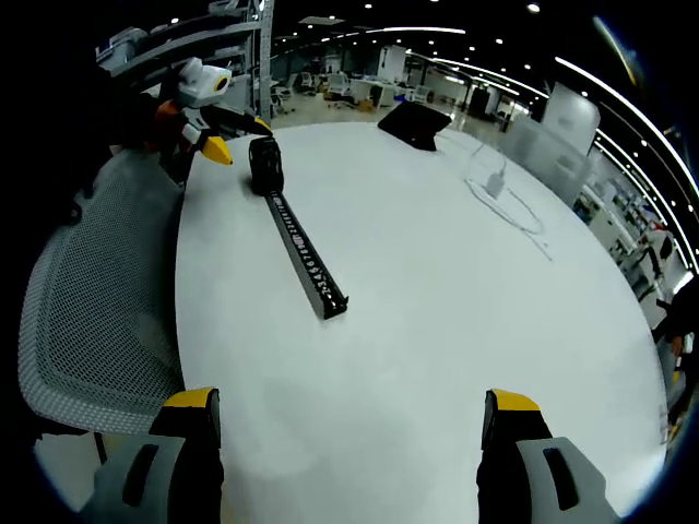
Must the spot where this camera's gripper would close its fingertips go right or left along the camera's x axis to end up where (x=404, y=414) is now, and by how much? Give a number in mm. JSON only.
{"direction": "right", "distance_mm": 41}

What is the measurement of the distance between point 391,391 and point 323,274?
0.13m

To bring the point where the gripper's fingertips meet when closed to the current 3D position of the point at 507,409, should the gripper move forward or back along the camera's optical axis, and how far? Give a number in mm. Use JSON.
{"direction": "back", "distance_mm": 52}

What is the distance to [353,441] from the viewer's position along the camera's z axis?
0.499 feet

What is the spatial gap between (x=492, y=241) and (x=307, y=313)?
314 millimetres

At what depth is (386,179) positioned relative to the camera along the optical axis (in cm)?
40.2

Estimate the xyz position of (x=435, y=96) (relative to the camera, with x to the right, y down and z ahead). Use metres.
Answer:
(1.899, -4.140, 3.828)

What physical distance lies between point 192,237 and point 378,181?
0.32 metres

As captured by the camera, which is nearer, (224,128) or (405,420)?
(405,420)

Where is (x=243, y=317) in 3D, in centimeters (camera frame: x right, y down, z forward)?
(-10.7, 3.9, 20.7)

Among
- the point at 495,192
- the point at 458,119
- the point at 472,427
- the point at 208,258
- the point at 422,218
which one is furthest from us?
the point at 458,119

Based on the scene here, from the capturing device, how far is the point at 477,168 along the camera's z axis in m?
0.55

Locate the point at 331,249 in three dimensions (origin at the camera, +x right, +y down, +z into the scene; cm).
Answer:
(-2.4, -3.4, 27.4)

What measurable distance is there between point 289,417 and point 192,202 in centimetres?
36.5

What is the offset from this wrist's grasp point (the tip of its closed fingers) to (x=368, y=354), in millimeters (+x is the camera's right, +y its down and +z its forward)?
(11, 7, 76)

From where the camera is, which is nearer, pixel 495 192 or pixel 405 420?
pixel 405 420

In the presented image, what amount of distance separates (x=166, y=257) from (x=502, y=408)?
385 mm

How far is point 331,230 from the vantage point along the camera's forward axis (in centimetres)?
29.5

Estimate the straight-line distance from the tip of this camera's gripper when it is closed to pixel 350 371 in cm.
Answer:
6.7

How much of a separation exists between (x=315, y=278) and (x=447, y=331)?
0.15 metres

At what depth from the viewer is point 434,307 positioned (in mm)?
241

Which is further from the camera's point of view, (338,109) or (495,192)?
(338,109)

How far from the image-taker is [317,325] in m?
0.21

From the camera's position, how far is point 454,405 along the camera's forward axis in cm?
17.6

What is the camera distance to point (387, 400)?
177 millimetres

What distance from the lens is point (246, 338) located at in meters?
0.19

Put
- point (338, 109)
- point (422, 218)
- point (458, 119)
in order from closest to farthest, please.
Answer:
point (422, 218) → point (338, 109) → point (458, 119)
